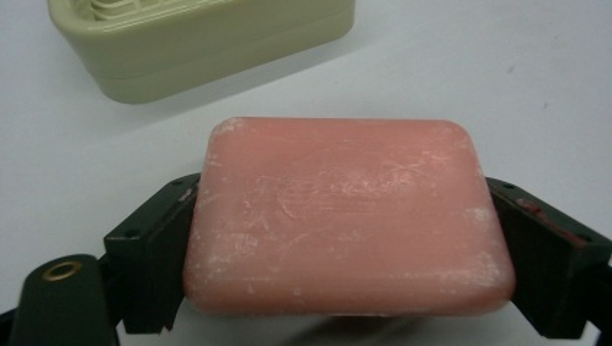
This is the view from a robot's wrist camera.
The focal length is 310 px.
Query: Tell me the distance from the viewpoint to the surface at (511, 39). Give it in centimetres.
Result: It's about 15 centimetres away.
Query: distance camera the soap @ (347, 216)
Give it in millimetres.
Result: The depth is 70 millimetres.
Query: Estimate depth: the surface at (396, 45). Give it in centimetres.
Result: Around 15 centimetres.
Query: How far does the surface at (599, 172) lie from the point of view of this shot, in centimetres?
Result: Depth: 12 centimetres.
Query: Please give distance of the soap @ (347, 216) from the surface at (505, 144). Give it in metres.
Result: That's roughly 0.09 metres.
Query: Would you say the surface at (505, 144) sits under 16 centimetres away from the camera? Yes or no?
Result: Yes.
